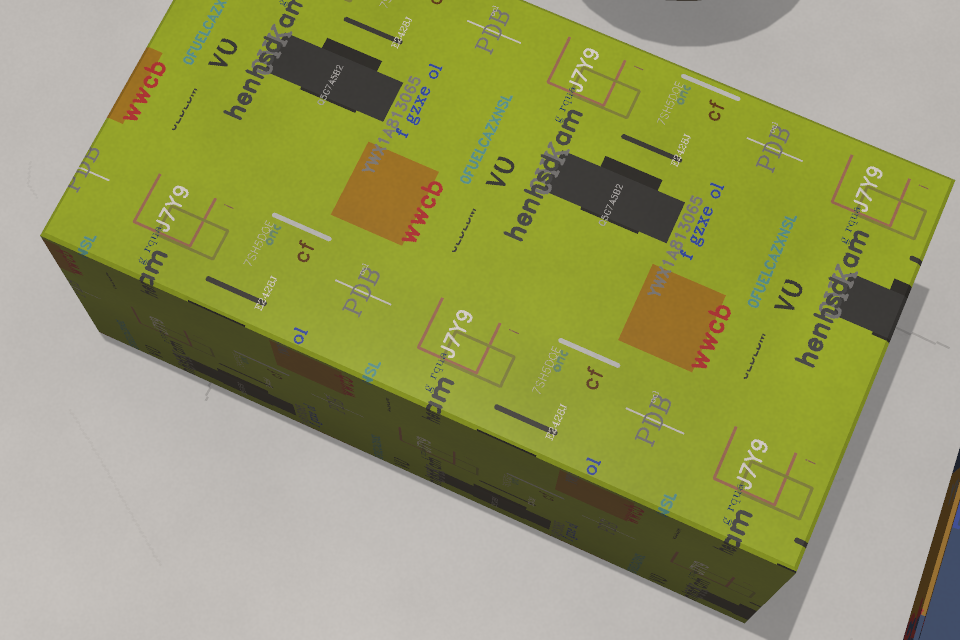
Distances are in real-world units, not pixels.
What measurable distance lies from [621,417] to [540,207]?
0.148 ft

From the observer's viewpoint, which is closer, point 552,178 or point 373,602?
point 552,178

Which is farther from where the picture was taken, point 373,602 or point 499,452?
point 373,602

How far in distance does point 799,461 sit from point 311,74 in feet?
0.41

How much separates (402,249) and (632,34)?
0.12 m

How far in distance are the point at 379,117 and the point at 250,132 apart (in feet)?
0.09

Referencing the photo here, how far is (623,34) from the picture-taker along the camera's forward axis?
448 millimetres

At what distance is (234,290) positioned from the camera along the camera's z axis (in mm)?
358

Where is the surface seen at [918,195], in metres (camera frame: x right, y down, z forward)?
(0.087, -0.025, 0.366)

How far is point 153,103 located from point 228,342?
50 mm

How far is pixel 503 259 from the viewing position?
1.184 ft

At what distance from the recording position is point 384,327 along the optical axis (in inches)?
14.02

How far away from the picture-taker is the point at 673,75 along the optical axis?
1.225 feet

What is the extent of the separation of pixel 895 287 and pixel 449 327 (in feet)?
0.29

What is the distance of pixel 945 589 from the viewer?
395 mm

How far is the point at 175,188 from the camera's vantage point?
0.36m

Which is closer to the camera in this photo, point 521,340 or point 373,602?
point 521,340

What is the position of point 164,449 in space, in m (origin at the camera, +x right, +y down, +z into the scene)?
(-0.071, 0.029, 0.415)

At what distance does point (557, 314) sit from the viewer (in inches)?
14.08

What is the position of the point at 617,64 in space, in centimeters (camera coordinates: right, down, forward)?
(2.8, -5.2, 37.4)

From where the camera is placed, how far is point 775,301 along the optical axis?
35.9 centimetres
